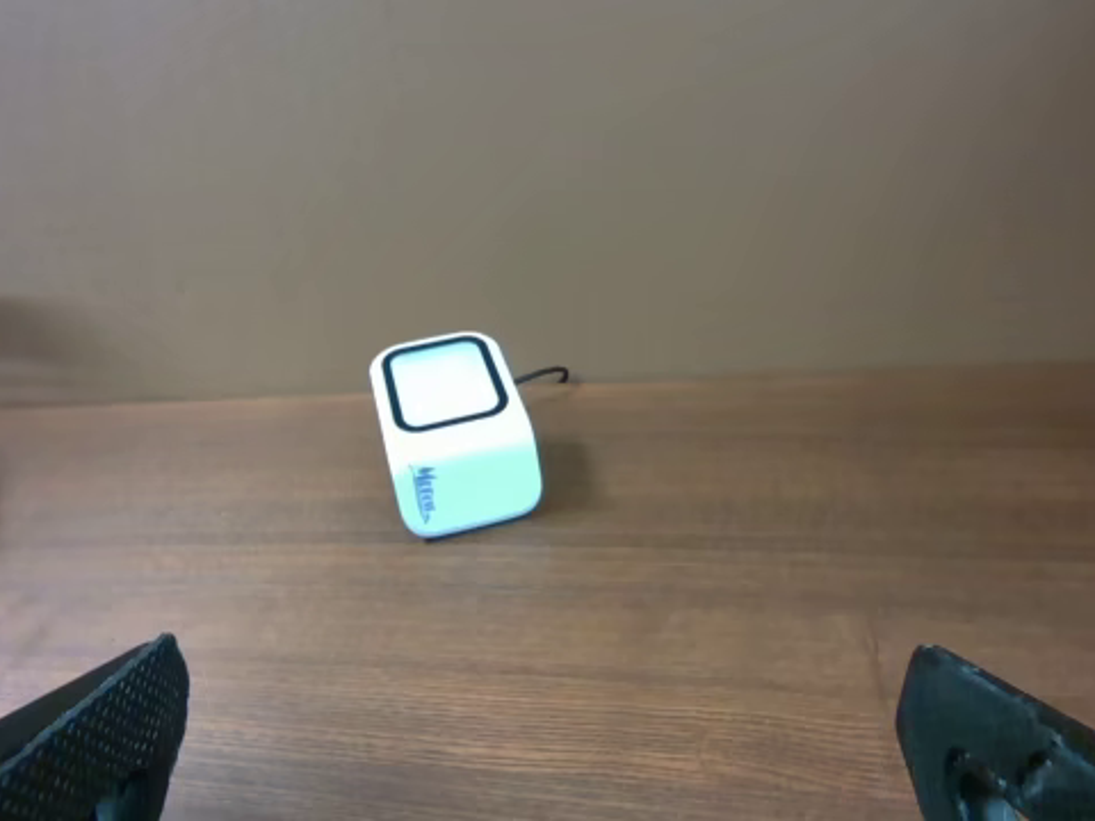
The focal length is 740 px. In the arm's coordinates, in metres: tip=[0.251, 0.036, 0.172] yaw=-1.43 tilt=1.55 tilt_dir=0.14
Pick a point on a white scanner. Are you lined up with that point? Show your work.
White scanner: at (450, 409)
Going straight down, the gripper lands: below the image
Offset right in the image ≈ -0.073 m
Offset up in the image ≈ 0.345 m
Image right, in the arm's axes = (cos(yaw), sin(yaw)) = (cos(-1.43), sin(-1.43)) = (0.140, -0.990)
Image up, in the arm's axes = (-sin(yaw), cos(yaw)) = (0.990, 0.140)
Move = offset right · image right + offset up · image up = -0.073 · (0.140, -0.990) + 0.345 · (0.990, 0.140) = (0.331, 0.121) m
Target = tip + move = (0.251, 0.036) + (0.331, 0.121) = (0.582, 0.157) m
Distance to move = √(0.331² + 0.121²) = 0.352 m
Lined up (within 0.02 m)? 0.352 ≥ 0.02, so no
